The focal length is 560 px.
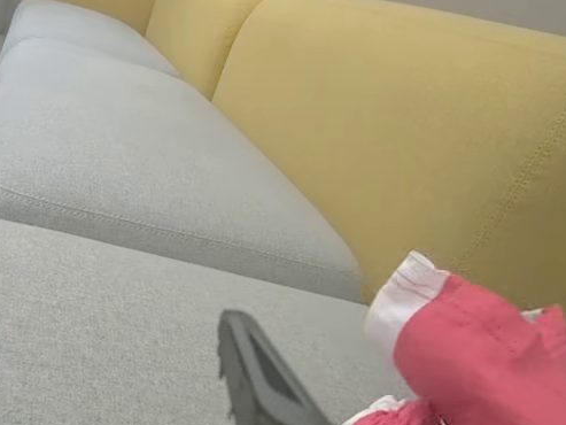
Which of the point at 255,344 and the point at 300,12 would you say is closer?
the point at 255,344

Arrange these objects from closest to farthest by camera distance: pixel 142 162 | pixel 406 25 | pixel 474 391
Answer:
pixel 474 391, pixel 142 162, pixel 406 25

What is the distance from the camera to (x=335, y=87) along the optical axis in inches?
44.12

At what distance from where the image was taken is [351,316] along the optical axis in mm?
535

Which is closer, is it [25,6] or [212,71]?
[212,71]

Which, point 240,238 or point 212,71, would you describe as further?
point 212,71

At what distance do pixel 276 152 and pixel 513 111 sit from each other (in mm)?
540

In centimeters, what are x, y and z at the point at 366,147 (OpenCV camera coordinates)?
(12.3, -9.9, 98.1)

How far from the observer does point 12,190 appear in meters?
0.585

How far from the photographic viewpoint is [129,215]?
64.0cm

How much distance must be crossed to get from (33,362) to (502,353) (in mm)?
230

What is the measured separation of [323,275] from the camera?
0.765 meters

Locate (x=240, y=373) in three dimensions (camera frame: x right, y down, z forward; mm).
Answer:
(-6, 26, 91)

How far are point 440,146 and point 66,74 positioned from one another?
68.1cm

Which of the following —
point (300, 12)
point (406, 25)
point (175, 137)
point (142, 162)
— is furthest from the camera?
point (300, 12)

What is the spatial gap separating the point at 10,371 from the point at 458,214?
63.4 cm

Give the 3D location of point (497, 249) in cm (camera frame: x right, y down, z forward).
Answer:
(24.8, 4.9, 77.7)

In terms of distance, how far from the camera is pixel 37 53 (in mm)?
1229

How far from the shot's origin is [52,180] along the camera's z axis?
2.029 ft

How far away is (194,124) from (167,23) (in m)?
1.476

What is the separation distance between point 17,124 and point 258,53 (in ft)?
2.786

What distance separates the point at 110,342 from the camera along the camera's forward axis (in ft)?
1.066

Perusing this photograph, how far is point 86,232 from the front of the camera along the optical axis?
2.018 ft
